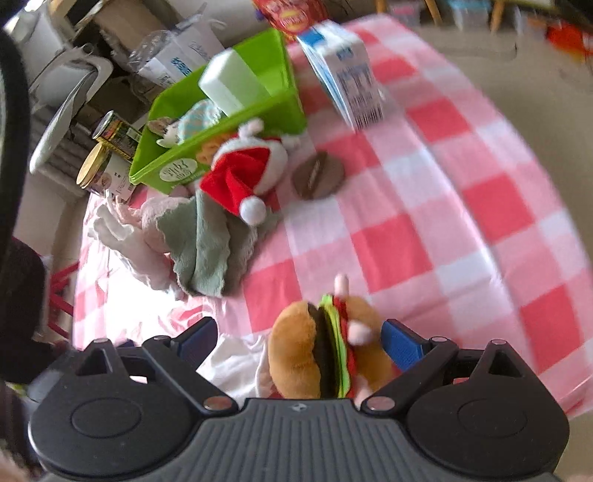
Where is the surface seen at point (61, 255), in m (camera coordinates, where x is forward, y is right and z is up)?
(1.294, -1.533, 0.016)

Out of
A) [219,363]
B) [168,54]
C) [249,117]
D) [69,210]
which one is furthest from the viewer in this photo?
[69,210]

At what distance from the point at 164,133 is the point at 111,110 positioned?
4.914 feet

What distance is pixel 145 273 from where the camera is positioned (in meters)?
0.274

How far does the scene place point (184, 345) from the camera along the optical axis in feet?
0.322

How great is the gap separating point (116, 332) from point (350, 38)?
1.512 feet

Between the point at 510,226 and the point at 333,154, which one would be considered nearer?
the point at 510,226

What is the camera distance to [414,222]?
215 mm

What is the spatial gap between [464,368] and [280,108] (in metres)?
0.275

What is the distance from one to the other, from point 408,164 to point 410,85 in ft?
0.401

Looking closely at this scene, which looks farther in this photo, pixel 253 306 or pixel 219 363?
pixel 253 306

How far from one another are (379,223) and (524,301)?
0.141m

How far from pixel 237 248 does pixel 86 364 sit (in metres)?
0.206

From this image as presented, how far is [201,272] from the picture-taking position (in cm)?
25.8

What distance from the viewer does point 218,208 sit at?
263 mm

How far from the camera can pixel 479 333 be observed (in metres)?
0.167

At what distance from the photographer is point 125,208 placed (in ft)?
0.882

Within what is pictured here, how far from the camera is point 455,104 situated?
0.754 ft

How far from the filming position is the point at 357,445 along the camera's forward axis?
0.044 metres

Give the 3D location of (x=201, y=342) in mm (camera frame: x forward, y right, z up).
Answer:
(113, -43, -37)

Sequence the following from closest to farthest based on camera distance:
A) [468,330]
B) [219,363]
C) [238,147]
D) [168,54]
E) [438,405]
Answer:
1. [438,405]
2. [468,330]
3. [219,363]
4. [238,147]
5. [168,54]

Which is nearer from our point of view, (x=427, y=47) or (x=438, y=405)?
(x=438, y=405)

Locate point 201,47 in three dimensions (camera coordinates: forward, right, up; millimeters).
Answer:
(825, -393, 851)
